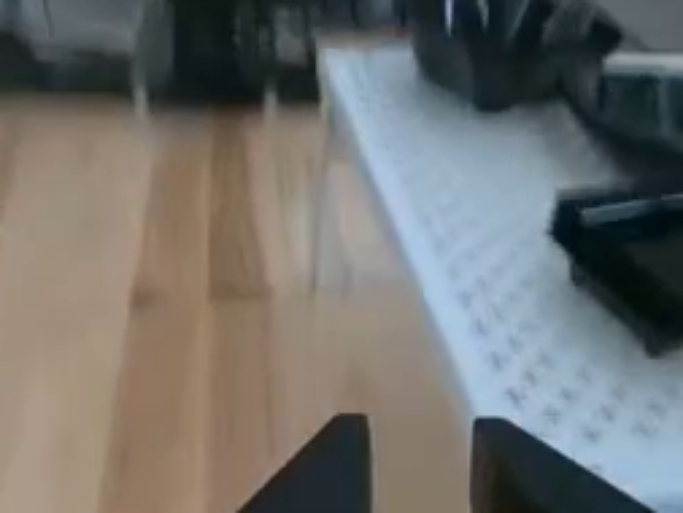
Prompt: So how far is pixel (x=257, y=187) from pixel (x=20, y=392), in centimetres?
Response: 25.4 centimetres

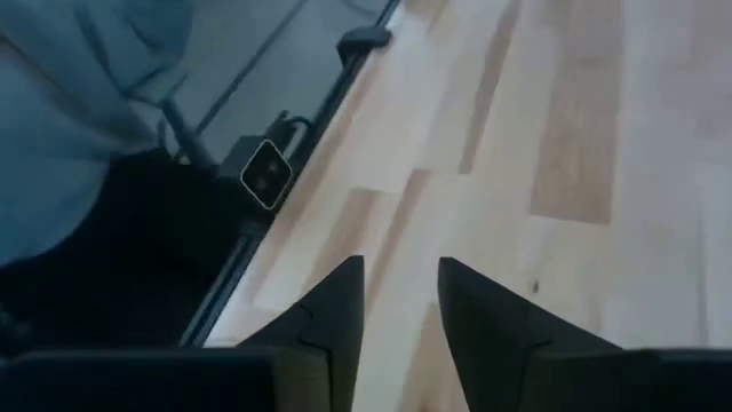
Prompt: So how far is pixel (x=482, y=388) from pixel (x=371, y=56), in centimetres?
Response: 38.1 centimetres

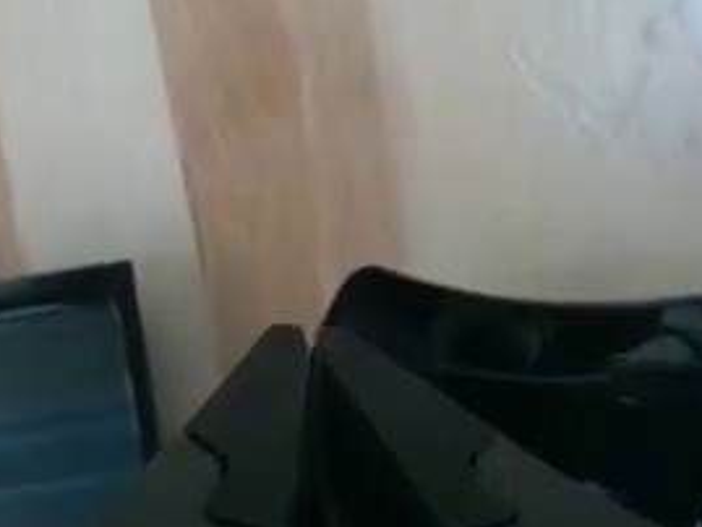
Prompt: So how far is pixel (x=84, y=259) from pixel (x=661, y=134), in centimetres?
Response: 10.4 centimetres

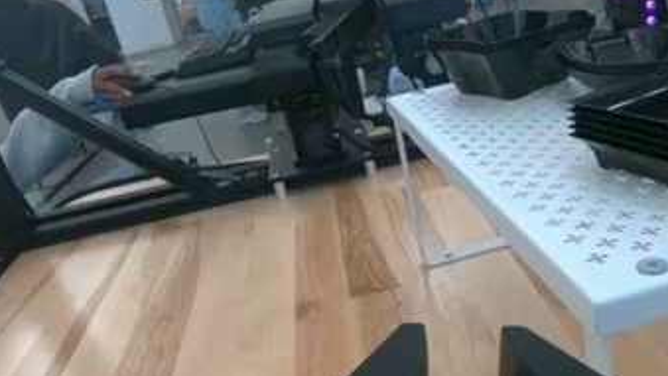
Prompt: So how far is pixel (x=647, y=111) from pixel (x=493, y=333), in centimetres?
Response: 19.3 centimetres

